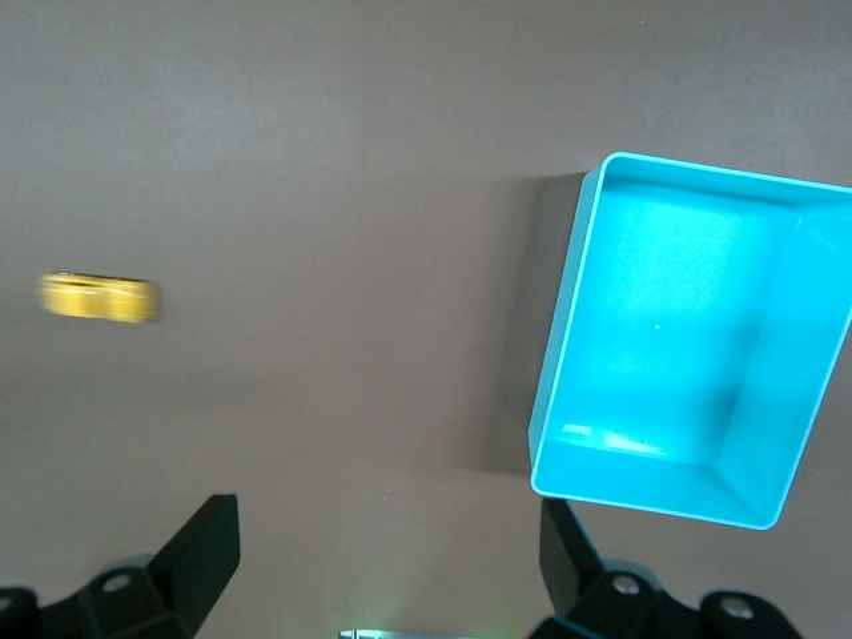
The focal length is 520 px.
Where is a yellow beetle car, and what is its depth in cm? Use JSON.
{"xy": [69, 293], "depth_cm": 56.4}
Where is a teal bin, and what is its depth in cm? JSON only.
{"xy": [706, 300], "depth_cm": 53.7}
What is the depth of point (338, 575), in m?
0.648
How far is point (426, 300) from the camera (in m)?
0.556
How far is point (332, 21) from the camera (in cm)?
49.4
